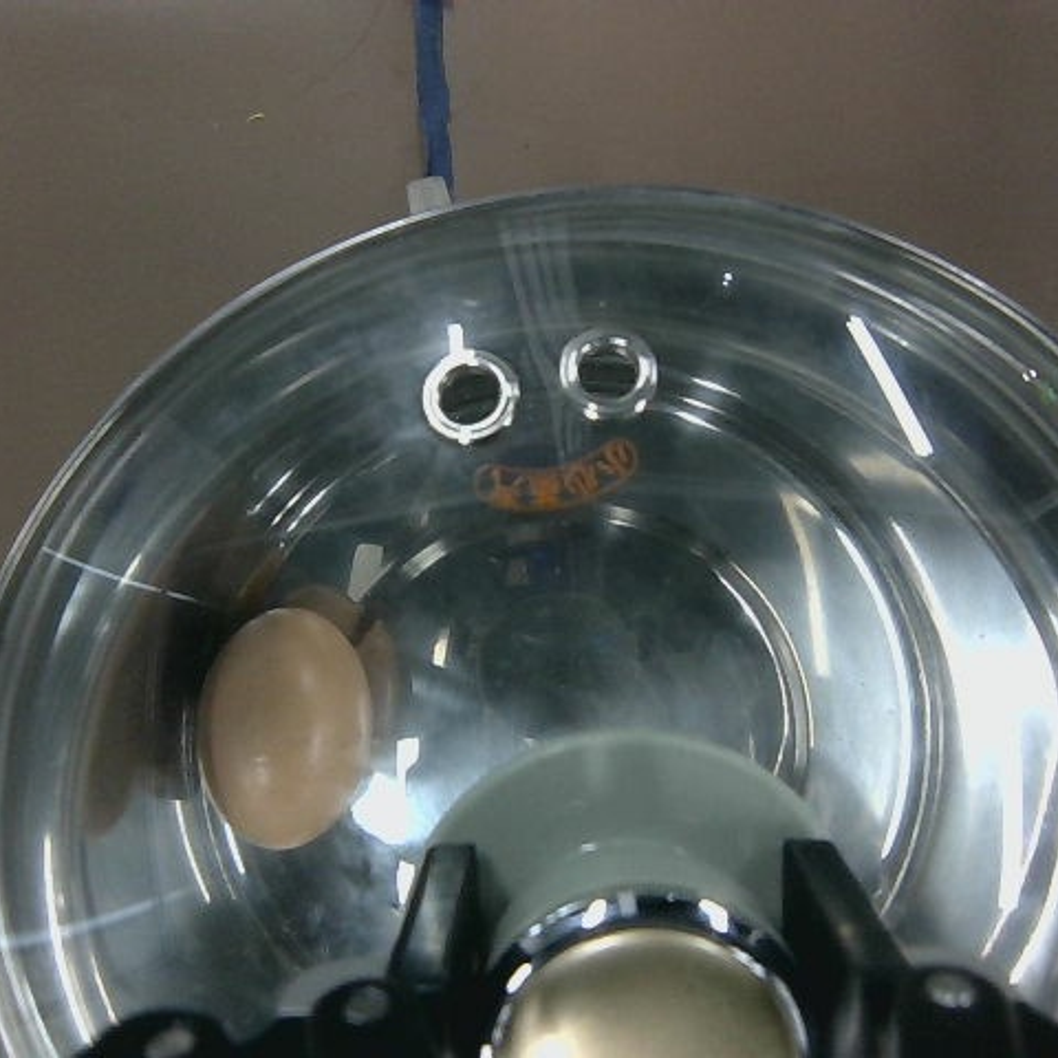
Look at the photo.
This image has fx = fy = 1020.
Query: What's the straight distance from the tan egg at (285,710) over to the lid at (651,364)? Reply in plain English.
Result: Straight-line distance, the tan egg at (285,710) to the lid at (651,364): 117 mm.
Query: How wide must the gripper open to fit around the tan egg at (285,710)? Reply in plain English.
Result: The true width of the tan egg at (285,710) is 39 mm.
Query: How long do you think the tan egg at (285,710) is? Reply in plain English.
Result: The physical length of the tan egg at (285,710) comes to roughly 57 mm.
Query: Find the depth of the tan egg at (285,710). Reply in plain English.
Result: The picture puts the tan egg at (285,710) at a depth of 241 mm.
